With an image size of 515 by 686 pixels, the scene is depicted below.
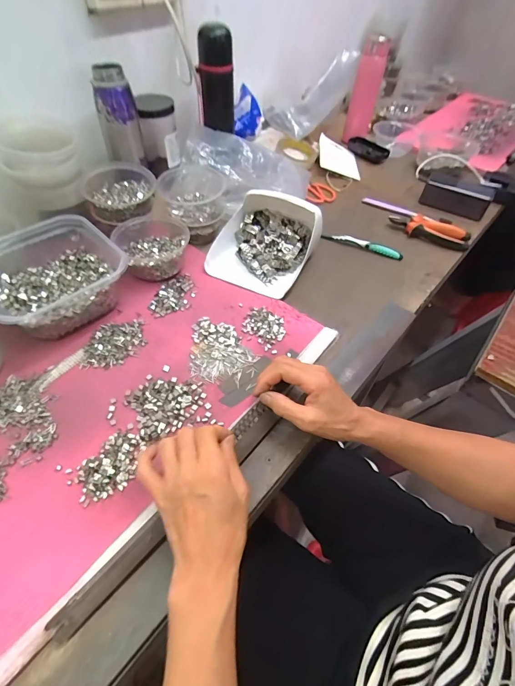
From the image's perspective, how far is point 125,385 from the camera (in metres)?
0.421

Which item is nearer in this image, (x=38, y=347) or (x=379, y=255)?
(x=38, y=347)

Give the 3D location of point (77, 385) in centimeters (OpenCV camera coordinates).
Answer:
(-22.2, 5.2, 42.0)

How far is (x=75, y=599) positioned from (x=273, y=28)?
133.2 centimetres

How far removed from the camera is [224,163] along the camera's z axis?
64.5 centimetres

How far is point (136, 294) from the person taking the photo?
0.523 m

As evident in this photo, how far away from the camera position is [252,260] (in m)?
0.564

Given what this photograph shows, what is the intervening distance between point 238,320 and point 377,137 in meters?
0.707

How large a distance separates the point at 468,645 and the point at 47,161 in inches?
29.02

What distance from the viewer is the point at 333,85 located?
0.872 meters

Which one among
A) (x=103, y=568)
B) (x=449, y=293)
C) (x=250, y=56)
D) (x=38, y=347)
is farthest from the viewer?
(x=449, y=293)

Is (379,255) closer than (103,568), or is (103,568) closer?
(103,568)

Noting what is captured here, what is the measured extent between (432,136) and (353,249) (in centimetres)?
47.7

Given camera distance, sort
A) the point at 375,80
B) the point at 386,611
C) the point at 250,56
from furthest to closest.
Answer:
the point at 250,56 → the point at 375,80 → the point at 386,611

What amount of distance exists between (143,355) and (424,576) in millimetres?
484

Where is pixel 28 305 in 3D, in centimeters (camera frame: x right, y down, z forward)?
(-31.7, -5.2, 47.1)

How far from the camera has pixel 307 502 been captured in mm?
525

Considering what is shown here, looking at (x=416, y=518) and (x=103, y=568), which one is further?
(x=416, y=518)

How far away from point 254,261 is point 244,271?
0.077 feet

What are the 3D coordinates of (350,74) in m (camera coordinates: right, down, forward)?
(0.237, -0.682, 0.863)

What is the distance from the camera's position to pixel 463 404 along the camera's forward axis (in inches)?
22.75

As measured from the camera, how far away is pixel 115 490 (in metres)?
0.347

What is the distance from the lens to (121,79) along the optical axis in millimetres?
549
